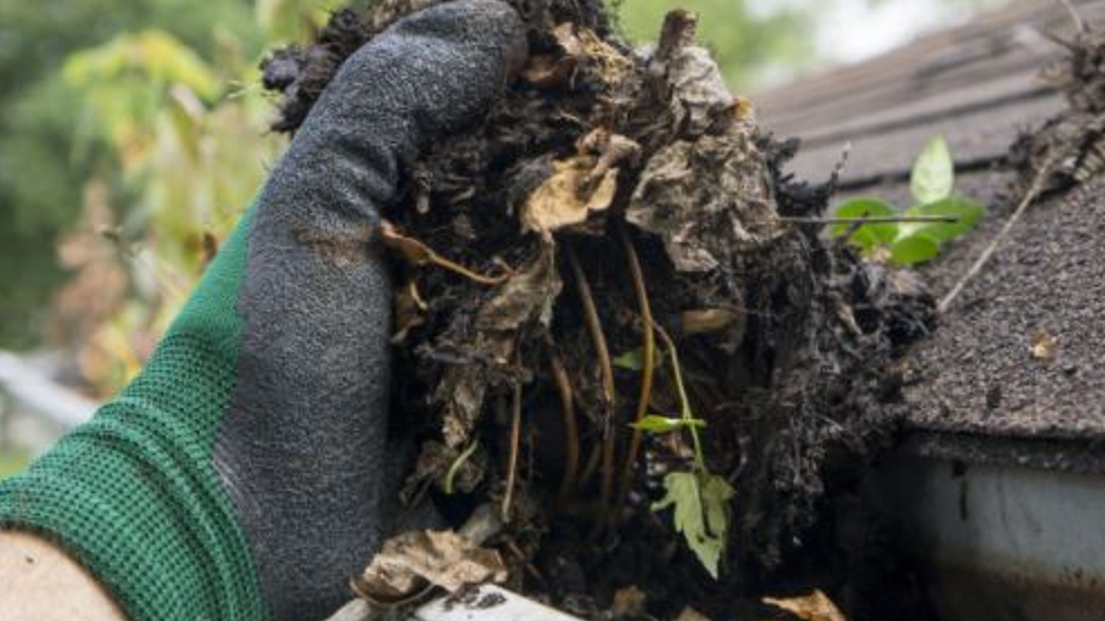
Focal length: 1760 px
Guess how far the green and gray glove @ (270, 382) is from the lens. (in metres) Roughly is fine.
0.43 metres.
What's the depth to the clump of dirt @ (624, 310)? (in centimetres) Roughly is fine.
44 centimetres.
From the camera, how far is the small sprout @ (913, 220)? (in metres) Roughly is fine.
0.47 metres.
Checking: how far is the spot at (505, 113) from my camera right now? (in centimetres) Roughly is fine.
46 centimetres.
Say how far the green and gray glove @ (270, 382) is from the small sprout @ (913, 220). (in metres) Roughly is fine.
0.17 metres.
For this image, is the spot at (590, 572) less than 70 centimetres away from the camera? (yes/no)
Yes.
